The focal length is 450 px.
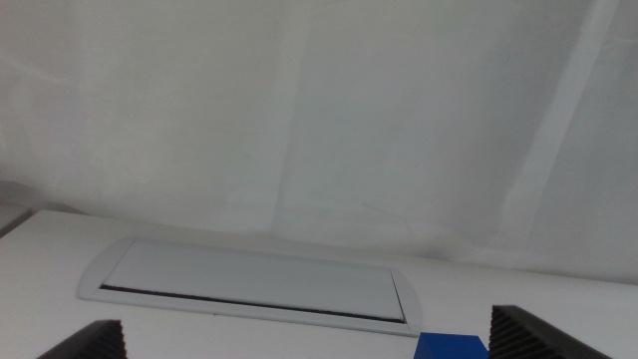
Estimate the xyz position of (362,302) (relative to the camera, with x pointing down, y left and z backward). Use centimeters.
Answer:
(12.1, -3.9, -45.2)

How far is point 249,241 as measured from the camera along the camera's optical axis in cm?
54.5

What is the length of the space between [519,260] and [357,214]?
0.222m

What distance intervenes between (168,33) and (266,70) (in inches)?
4.17

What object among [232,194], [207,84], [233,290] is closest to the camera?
[233,290]

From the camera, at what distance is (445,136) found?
0.521 m

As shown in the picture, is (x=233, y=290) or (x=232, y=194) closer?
(x=233, y=290)

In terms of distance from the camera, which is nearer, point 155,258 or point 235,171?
point 155,258

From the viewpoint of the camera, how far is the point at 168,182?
0.541 m

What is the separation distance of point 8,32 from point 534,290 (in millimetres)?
641

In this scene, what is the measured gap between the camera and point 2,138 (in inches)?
20.67

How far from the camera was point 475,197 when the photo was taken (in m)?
0.563

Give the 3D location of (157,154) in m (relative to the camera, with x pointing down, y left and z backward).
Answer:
(-0.033, 0.194, -0.526)

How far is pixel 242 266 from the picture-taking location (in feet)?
1.581

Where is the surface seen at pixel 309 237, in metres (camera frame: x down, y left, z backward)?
(0.070, 0.018, -0.566)

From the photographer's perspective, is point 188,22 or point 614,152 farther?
point 614,152

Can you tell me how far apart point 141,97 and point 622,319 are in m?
0.579

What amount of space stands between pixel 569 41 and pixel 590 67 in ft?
0.133

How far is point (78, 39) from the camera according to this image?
47.5 centimetres

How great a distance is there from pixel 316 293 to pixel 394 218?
16.2 cm

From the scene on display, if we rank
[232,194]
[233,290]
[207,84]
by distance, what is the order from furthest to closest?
[232,194] > [207,84] > [233,290]

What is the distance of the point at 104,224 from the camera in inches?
20.88

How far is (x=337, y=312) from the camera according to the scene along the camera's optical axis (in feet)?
1.422
